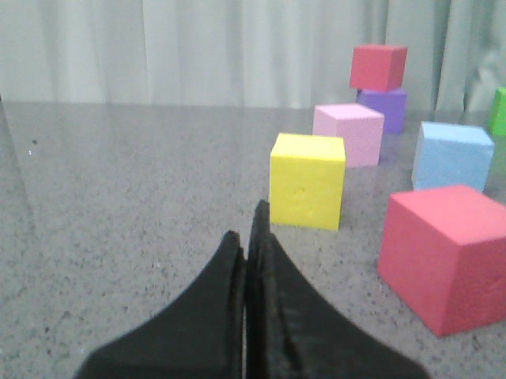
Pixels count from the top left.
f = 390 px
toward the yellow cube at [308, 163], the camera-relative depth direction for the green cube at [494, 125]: closer
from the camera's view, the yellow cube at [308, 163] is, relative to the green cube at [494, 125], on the left.
